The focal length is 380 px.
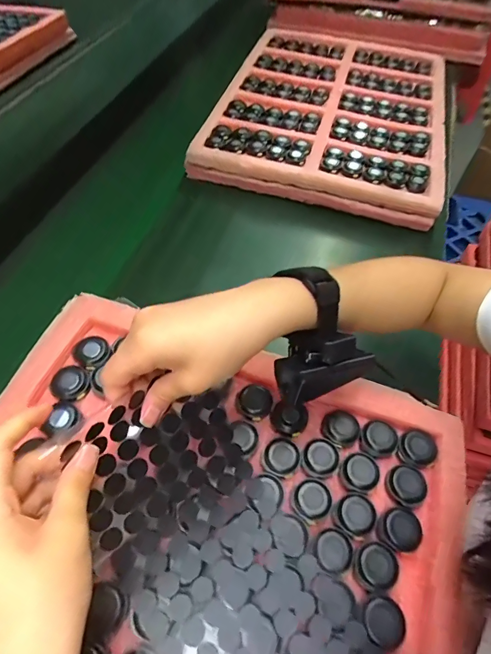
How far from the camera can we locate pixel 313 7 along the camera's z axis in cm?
88.7

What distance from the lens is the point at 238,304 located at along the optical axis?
241mm

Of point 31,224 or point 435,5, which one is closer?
point 31,224

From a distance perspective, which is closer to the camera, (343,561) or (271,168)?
(343,561)

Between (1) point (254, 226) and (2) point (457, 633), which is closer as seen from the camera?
(2) point (457, 633)

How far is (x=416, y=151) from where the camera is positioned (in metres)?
0.597

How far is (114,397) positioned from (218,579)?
13.6 cm

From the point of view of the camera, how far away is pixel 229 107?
2.115ft

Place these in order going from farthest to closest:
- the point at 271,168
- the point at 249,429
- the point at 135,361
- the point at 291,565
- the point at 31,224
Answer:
the point at 31,224, the point at 271,168, the point at 249,429, the point at 291,565, the point at 135,361

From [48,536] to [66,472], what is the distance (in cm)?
3.5

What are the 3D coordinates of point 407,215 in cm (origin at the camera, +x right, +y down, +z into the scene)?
(22.8, -15.8, 54.3)

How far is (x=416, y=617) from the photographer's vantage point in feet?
0.814

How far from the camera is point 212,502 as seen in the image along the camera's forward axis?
27.3 cm

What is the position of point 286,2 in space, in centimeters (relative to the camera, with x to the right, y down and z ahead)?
(9.7, -77.4, 91.6)

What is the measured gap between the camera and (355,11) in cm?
85.7

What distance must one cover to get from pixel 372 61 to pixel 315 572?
3.009ft

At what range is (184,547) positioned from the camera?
0.842 ft

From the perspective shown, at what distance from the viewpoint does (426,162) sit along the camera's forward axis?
1.916ft

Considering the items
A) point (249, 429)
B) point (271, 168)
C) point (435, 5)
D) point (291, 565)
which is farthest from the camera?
point (435, 5)

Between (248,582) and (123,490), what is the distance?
10.2 centimetres

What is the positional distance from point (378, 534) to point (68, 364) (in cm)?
27.9

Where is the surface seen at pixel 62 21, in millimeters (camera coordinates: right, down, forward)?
(-414, -691, 869)

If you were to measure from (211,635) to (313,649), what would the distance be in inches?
2.45
